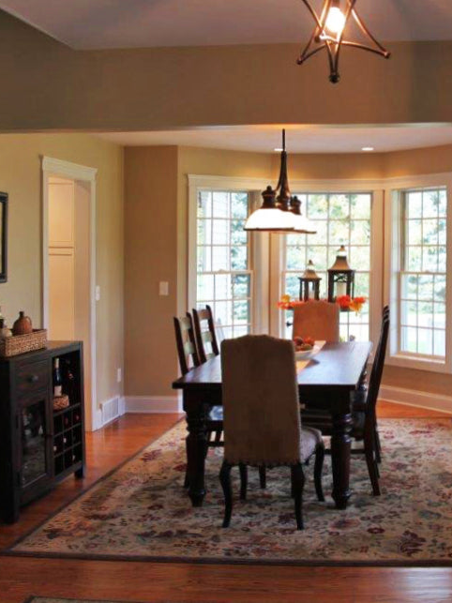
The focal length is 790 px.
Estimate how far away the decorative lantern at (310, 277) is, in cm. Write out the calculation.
Edge pixels: (309, 259), (310, 300)
True size ≈ 39.0 cm
Apparent size = √((310 - 309)² + (300 - 259)²) = 41 px
Depth = focal length · true size / apparent size = 790 · 39.0 / 41 = 751.5 cm
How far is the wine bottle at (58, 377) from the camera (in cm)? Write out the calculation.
Edge pixels: (57, 357), (58, 397)
True size ≈ 25.2 cm
Apparent size = √((58 - 57)² + (397 - 357)²) = 40 px
Depth = focal length · true size / apparent size = 790 · 25.2 / 40 = 497.7 cm
